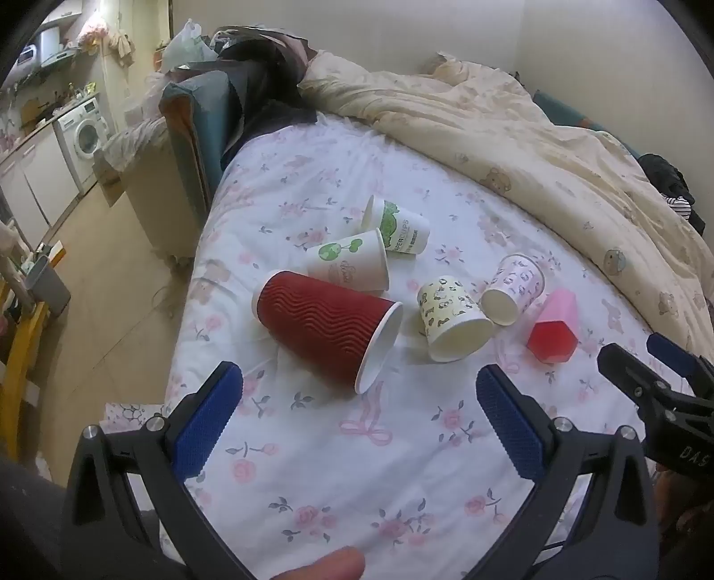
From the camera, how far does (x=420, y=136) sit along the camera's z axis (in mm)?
564

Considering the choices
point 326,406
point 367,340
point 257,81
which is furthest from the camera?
point 257,81

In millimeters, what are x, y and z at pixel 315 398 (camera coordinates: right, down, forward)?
(-39, 102, 234)

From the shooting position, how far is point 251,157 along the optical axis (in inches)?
18.70

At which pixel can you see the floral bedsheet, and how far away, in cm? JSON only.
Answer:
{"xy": [312, 468], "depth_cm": 18.6}

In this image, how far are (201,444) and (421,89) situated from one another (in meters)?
1.264

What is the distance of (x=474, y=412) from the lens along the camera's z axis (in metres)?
0.236

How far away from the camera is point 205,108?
33.5cm

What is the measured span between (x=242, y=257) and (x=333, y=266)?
125 millimetres

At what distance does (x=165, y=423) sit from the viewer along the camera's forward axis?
0.201 ft

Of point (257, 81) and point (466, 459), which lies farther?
point (257, 81)

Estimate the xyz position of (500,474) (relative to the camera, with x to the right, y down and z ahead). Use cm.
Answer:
(13.4, 17.8, 18.9)

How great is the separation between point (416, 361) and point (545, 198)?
405 millimetres

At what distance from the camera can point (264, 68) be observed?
2.191ft

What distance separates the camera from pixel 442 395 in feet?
0.808

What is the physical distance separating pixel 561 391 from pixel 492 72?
141.9cm

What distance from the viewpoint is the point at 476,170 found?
494 mm

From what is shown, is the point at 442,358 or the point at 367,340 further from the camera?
the point at 442,358
